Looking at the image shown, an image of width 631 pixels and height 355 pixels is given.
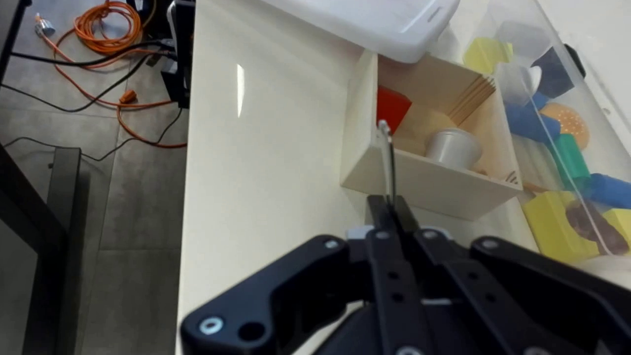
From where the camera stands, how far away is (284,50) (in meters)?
0.367

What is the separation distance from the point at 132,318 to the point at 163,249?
19.5cm

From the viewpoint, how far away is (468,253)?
0.124 metres

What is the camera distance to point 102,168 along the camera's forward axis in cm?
112.2

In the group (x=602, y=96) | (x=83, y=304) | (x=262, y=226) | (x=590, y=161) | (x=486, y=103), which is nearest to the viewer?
(x=262, y=226)

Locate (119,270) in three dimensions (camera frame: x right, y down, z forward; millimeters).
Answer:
(-552, 256, 1005)

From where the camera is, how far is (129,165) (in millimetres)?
1154

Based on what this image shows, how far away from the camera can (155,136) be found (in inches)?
48.49

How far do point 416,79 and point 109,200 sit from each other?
103.7 cm

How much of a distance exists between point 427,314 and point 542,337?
0.081 ft

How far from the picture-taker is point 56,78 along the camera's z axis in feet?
4.017

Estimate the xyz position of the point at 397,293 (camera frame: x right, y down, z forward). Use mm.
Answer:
(20, 29, 90)

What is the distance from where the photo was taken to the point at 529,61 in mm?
357

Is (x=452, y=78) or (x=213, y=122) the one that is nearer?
(x=213, y=122)

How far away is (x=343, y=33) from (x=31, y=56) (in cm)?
139.0

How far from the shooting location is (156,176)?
1163 millimetres

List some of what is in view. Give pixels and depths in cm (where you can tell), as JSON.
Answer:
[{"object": "open wooden box", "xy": [434, 183], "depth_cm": 28.6}, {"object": "thin metal cake slicer", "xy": [389, 158]}, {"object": "white cup", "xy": [453, 148], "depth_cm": 30.6}]

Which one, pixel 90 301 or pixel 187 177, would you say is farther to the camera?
pixel 90 301
